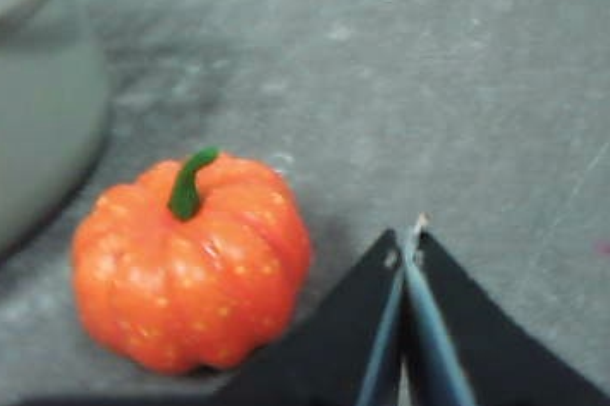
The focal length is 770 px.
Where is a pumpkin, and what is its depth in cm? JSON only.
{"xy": [191, 265], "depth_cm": 25.3}
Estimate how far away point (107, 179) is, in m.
0.386
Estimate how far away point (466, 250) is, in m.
0.304
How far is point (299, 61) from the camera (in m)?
0.457
